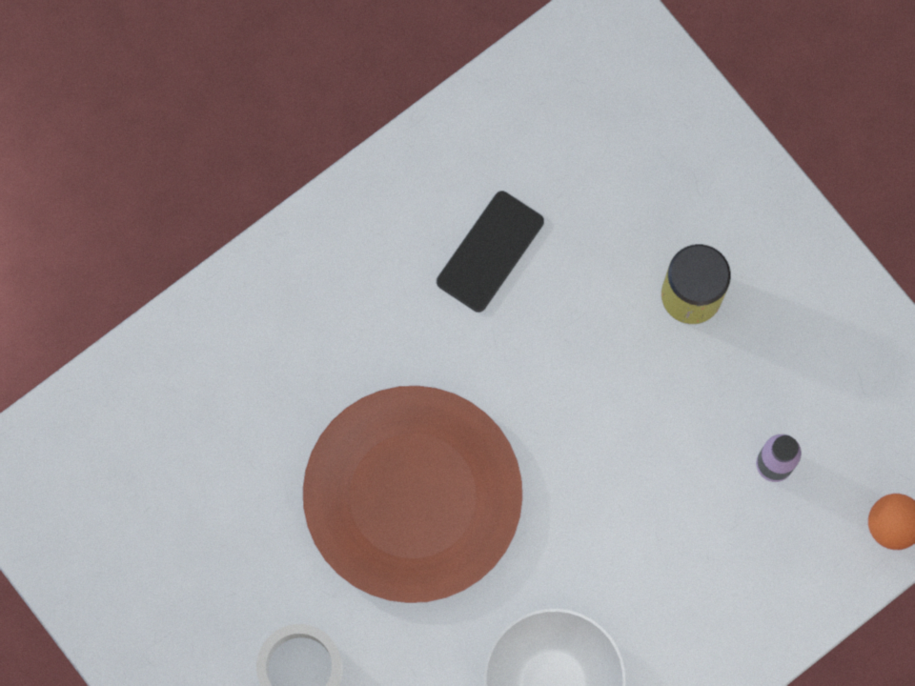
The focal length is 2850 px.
The image puts the can near column 696, row 284 at a depth of 11 feet.
In camera coordinates, the spot at pixel column 418, row 509 has a depth of 11 feet.
Seen from the camera, the plate near column 412, row 494 lies at a depth of 11 feet.
The estimated depth of the phone near column 490, row 252 from the camera is 11 feet.
From the viewpoint of this photo, the ball near column 893, row 521 is 11 feet away.
